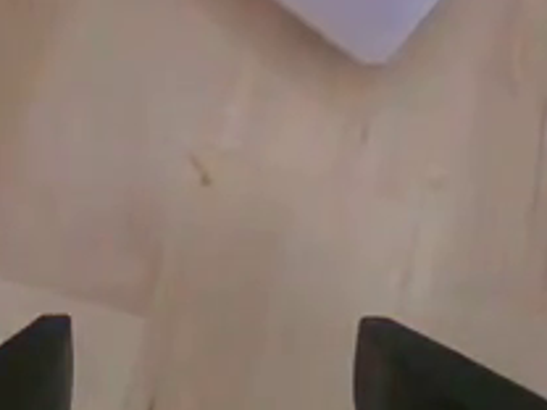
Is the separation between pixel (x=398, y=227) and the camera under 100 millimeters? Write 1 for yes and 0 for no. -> 0
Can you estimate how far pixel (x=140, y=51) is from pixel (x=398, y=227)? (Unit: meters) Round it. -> ~0.06 meters
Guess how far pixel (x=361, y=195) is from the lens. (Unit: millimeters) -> ~156 millimeters
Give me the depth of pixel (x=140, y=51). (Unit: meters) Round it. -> ~0.15 meters
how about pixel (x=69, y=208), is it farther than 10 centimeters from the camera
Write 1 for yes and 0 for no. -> 1
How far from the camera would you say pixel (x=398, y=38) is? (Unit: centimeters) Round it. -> ~14 centimeters
